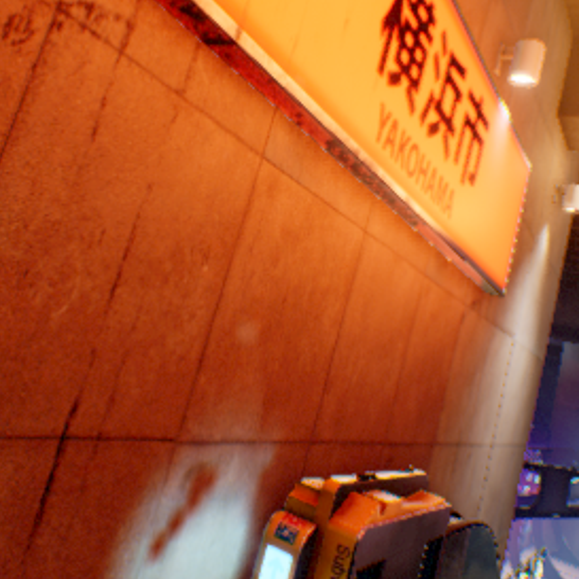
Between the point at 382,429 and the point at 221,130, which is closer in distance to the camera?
the point at 221,130

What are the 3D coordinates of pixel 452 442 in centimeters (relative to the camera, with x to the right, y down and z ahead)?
(185, 166, 810)

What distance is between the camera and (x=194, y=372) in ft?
11.3

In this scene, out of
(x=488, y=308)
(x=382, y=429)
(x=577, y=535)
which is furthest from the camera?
(x=577, y=535)

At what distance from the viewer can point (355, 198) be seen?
15.2 ft

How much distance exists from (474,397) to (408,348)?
2.84m

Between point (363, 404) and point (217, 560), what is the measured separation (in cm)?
186

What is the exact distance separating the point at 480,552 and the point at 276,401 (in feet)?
15.5

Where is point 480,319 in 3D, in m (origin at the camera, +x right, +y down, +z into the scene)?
(2.25, 0.29, 8.22)

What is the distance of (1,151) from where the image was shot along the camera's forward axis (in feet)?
7.23

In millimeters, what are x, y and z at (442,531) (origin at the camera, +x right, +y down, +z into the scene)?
(1159, 1789, 5536)

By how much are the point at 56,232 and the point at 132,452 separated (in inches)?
45.8

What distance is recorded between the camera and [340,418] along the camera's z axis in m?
5.15

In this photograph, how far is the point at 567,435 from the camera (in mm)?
46926

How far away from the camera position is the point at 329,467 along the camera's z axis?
5.15m

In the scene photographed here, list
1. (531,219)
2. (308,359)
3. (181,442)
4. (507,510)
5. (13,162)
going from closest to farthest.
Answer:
1. (13,162)
2. (181,442)
3. (308,359)
4. (531,219)
5. (507,510)

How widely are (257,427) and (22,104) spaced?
8.07 ft

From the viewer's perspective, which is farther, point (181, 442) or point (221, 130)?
point (181, 442)

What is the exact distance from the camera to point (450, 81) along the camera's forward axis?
525cm

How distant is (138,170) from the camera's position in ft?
9.11

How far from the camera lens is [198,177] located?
10.2 ft

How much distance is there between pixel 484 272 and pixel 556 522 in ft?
141

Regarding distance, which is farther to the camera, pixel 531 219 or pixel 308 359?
pixel 531 219
